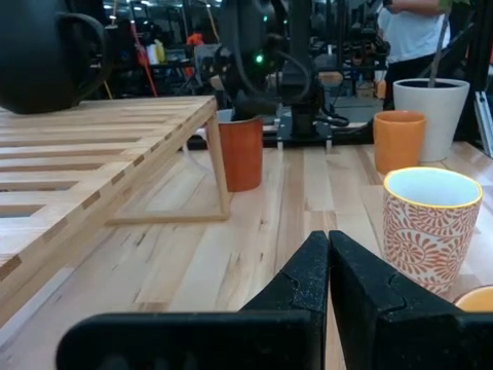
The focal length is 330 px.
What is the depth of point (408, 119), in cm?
62.7
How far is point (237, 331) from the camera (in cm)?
3.5
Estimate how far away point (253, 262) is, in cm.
40.5
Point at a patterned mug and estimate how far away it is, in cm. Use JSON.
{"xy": [432, 196], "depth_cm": 35.0}
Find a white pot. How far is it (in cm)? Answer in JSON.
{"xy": [440, 102], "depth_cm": 62.4}
